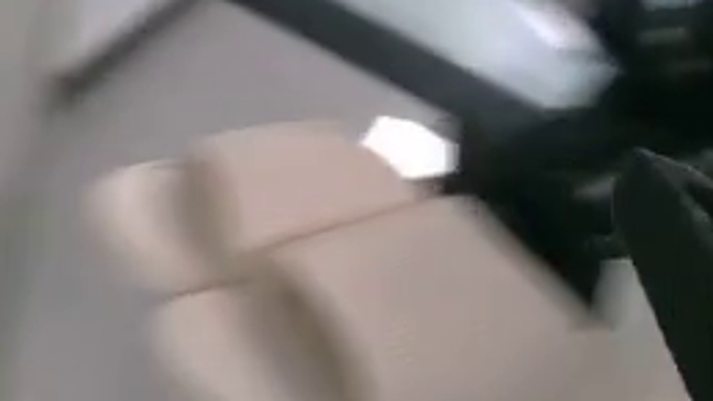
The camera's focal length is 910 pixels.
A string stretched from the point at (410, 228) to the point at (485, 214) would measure 0.033 m.
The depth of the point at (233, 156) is 0.364 m.
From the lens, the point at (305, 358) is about 0.292 m away.
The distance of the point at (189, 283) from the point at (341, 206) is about 0.063 m.
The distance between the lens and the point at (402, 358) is 0.288 m.
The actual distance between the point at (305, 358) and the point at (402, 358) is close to 0.031 m.
